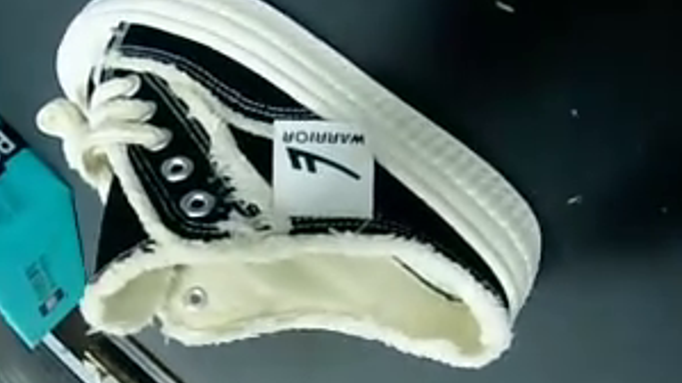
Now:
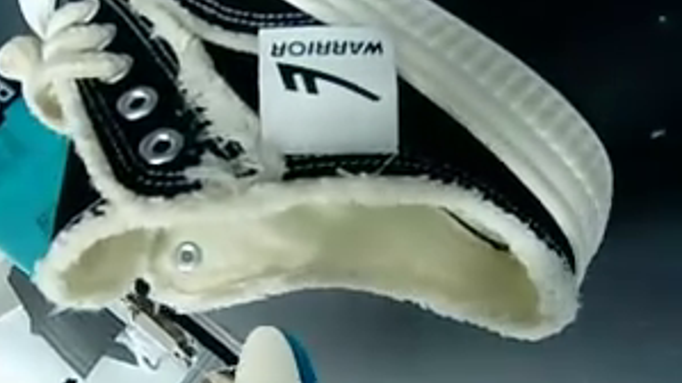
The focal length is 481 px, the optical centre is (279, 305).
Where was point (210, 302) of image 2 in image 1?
[214, 337]
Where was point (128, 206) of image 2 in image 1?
[174, 246]
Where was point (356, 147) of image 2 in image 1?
[343, 212]
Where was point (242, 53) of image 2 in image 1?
[259, 137]
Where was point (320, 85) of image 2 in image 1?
[318, 166]
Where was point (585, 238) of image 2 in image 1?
[516, 283]
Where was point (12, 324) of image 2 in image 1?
out of view
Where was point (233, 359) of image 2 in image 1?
out of view
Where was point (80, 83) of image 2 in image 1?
[129, 147]
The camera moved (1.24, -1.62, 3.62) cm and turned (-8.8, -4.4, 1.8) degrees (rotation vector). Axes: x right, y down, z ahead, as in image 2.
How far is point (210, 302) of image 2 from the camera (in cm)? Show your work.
In image 1: (214, 337)
Lens distortion: small
Corrected for the turn = (214, 337) rotated by (8.8, 4.4, -1.8) degrees = (251, 264)
Shift in x = 251 - 210 = 41 px
Pixels from centre = 251 - 279 = -28 px
Depth = (focal length * move right - pixels from centre * move ahead) / shift = (481 * 1.24 - (-28) * 3.62) / 41 = (596.44 - (-101.36)) / 41 = 697.8 / 41 = 17.0 cm
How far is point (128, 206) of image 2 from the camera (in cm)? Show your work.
In image 1: (174, 246)
Lens distortion: too large to triangulate
Depth by eye ~ 10.3 cm
